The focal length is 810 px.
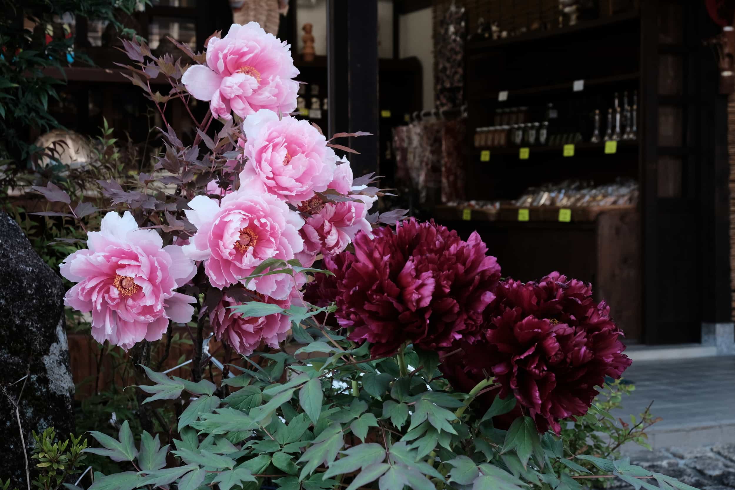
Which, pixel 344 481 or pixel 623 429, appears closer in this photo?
pixel 344 481

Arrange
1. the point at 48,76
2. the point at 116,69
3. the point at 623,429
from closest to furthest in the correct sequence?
the point at 623,429, the point at 48,76, the point at 116,69

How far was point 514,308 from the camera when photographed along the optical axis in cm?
75

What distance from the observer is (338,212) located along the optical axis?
3.57 feet

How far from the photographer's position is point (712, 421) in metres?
3.85

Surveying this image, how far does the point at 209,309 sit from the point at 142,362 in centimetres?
27

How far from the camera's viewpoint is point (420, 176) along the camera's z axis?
7.70 metres

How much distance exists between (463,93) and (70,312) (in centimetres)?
574

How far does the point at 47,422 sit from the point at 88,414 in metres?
0.69

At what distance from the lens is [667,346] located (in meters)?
5.48

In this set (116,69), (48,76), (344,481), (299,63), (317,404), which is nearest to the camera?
(317,404)

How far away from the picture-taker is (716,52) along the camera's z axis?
5.45 m

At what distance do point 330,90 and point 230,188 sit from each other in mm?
1918

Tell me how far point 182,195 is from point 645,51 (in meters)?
4.89

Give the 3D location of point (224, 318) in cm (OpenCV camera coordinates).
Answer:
(-19, 10, 106)

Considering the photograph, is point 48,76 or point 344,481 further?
point 48,76

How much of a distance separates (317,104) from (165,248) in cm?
684

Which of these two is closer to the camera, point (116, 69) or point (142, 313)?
point (142, 313)

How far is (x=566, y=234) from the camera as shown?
19.4 ft

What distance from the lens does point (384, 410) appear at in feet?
2.61

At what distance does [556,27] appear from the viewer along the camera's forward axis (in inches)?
250

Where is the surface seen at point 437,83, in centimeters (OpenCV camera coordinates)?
(69, -159, 800)

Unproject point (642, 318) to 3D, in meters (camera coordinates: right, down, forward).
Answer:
(1.89, 0.51, 5.57)
